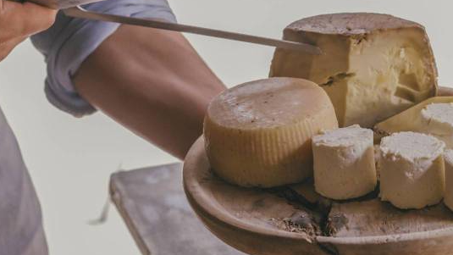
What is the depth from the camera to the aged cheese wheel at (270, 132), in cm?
93.4
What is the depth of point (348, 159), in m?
0.90
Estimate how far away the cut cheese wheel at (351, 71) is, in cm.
107.1
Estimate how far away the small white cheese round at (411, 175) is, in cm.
87.6
